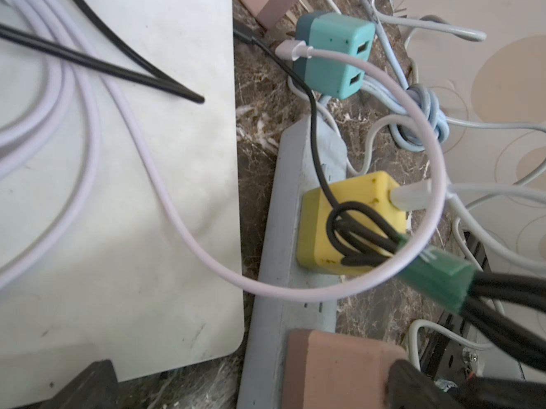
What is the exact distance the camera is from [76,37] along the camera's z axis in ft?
0.340

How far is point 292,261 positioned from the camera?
146 millimetres

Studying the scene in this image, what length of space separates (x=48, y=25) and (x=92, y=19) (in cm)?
1.9

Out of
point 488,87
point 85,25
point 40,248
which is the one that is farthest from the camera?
point 488,87

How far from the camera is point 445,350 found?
0.283 meters

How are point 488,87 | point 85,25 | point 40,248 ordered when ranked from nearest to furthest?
point 40,248 → point 85,25 → point 488,87

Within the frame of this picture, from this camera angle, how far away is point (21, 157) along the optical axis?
85 mm

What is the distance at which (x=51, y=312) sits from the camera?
84 millimetres

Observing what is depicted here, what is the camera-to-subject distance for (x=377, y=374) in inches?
3.97

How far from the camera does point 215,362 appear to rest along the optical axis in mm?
135

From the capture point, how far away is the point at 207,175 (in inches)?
5.43

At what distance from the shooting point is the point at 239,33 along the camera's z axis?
0.185 metres

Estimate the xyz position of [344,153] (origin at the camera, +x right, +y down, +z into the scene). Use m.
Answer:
(0.048, -0.033, 0.202)

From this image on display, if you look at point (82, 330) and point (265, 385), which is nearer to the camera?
point (82, 330)

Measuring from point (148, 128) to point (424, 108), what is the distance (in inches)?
9.88

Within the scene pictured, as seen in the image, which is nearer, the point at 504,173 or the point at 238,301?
the point at 238,301

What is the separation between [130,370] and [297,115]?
0.186 meters

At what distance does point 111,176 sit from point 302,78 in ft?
0.503

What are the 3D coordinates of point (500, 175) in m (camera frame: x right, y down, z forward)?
(0.338, -0.039, 0.454)

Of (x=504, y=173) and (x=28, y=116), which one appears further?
(x=504, y=173)

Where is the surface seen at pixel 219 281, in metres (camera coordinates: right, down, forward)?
(-0.026, 0.035, 0.129)

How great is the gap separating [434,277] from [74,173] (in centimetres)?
12.7

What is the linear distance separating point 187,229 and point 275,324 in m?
0.061
